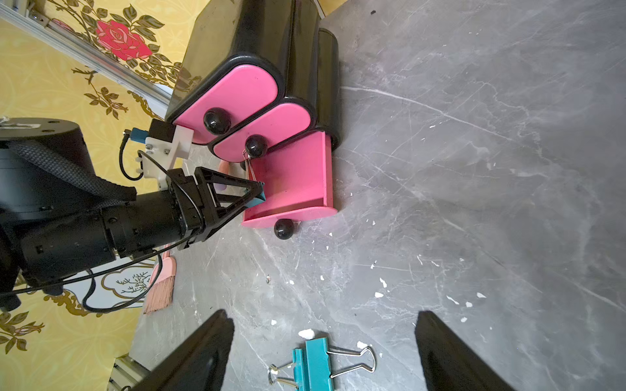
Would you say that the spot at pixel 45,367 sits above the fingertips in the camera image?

No

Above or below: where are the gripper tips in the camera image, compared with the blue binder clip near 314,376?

Above

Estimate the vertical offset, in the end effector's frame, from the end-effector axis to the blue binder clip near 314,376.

7.7 in down

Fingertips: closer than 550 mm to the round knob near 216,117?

Yes

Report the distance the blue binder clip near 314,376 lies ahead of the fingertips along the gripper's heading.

Roughly 3.0 in

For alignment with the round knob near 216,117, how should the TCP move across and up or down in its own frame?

4.9 in left, then 2.0 in up

